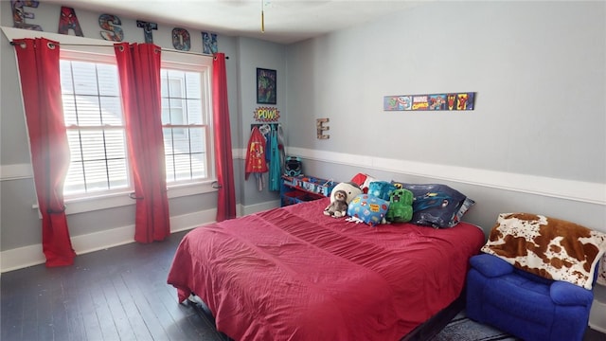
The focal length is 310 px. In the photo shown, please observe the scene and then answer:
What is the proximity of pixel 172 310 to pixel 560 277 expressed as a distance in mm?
2541

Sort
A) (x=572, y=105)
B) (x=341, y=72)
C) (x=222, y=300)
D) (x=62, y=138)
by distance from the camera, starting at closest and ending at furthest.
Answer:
(x=222, y=300) → (x=572, y=105) → (x=62, y=138) → (x=341, y=72)

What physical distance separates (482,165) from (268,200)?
2.81 metres

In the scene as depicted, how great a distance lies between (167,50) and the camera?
11.2 feet

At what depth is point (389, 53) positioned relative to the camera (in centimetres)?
308

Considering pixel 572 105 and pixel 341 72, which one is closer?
pixel 572 105

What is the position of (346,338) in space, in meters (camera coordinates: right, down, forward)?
(0.19, 0.76, 1.40)

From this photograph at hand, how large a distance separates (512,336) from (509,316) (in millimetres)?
185

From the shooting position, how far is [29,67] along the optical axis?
8.85ft

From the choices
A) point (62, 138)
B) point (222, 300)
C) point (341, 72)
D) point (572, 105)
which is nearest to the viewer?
point (222, 300)

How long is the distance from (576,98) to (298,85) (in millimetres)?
2918

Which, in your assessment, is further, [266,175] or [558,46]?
[266,175]

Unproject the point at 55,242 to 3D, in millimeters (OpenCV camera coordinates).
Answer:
(-2326, 672, 2928)

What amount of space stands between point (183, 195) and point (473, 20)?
344 centimetres

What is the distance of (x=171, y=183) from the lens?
3744 millimetres

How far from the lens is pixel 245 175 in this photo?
421cm

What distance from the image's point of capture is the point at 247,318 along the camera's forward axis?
157cm

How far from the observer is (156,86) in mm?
3322

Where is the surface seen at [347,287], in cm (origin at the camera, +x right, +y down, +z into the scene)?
(23, 59, 157)

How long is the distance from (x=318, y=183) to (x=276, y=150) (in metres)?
0.91

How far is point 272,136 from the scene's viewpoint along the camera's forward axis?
4266 mm

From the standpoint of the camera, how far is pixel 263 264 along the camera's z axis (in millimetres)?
1786

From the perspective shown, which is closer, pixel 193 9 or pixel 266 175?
pixel 193 9
